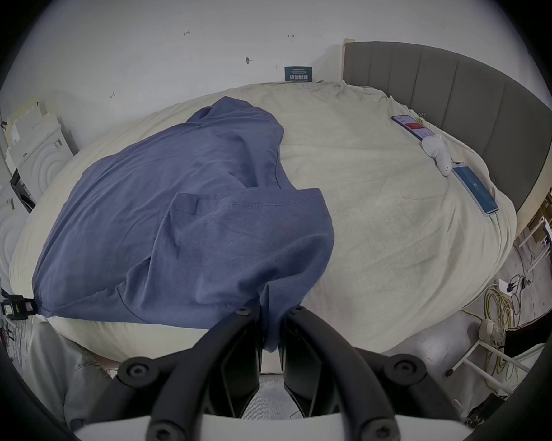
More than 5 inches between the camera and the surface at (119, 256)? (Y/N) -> Y
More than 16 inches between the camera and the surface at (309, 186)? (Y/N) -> N
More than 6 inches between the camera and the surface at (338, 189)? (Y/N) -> Y
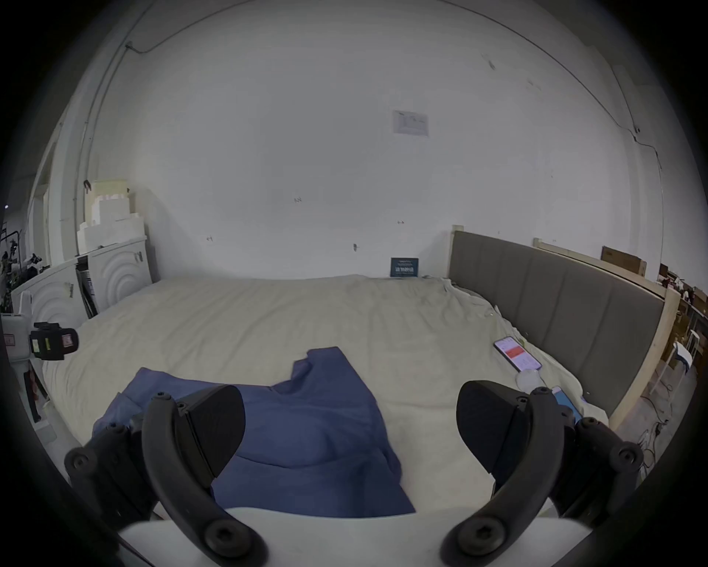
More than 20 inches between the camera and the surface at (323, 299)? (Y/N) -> Y
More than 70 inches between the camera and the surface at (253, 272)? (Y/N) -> N
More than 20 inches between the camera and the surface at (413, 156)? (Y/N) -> Y
